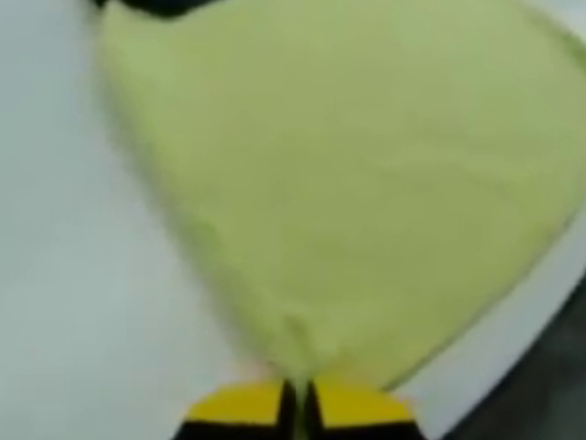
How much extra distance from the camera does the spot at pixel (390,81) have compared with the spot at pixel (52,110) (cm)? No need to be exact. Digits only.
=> 3
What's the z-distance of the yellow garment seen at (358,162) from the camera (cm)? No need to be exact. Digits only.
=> 17
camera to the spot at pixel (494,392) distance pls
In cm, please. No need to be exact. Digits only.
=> 15
